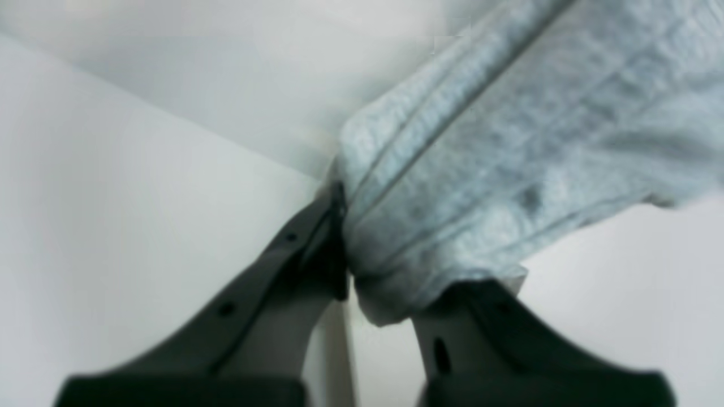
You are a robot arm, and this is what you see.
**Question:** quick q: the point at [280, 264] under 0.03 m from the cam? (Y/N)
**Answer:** N

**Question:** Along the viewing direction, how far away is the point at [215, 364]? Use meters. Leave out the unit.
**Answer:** 0.051

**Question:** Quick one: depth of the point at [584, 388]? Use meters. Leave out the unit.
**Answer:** 0.041

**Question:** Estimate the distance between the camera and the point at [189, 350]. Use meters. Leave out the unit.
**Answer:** 0.054

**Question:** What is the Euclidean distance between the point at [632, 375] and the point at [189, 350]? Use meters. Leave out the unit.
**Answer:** 0.069

